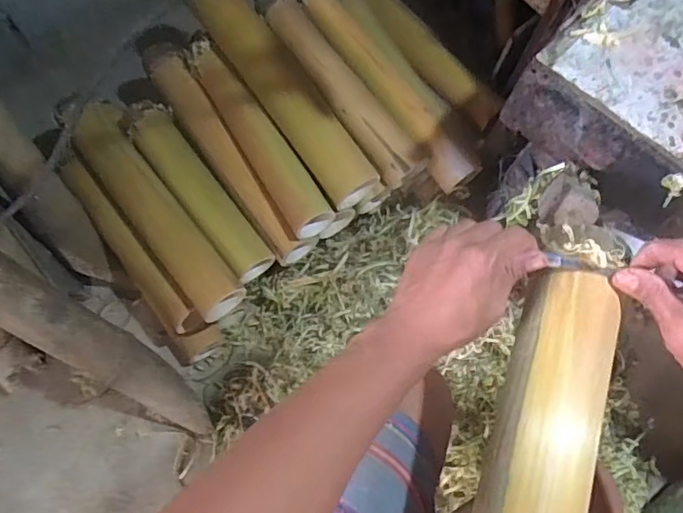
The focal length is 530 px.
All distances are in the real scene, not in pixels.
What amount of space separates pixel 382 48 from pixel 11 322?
671 millimetres

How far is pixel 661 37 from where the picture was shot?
55.3 centimetres

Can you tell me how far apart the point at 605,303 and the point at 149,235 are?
632 millimetres

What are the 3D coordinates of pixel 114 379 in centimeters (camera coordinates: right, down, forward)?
(-31.8, 17.3, 74.7)

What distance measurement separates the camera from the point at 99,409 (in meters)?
0.870

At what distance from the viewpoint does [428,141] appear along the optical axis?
0.824 m

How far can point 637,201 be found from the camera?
0.575 m

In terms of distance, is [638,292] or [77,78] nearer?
[638,292]

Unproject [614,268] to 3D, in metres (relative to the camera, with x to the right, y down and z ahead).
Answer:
(0.217, 0.010, 0.424)

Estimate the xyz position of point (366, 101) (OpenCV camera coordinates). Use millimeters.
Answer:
(39, -241, 828)

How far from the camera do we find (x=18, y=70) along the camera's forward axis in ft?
3.532

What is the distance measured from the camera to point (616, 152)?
550 millimetres

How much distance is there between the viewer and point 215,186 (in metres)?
0.856

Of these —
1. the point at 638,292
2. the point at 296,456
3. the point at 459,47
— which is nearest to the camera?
the point at 296,456

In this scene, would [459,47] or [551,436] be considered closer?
[551,436]

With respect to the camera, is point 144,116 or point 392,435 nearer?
point 392,435

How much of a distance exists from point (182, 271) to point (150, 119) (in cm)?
26.7

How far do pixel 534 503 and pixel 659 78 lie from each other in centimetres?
42.7

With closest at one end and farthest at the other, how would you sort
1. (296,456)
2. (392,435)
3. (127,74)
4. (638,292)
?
(296,456)
(638,292)
(392,435)
(127,74)

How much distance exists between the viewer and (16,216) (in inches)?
30.09

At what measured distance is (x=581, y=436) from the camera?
1.233ft

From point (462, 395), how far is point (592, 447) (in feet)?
1.376

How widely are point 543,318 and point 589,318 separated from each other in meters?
0.034
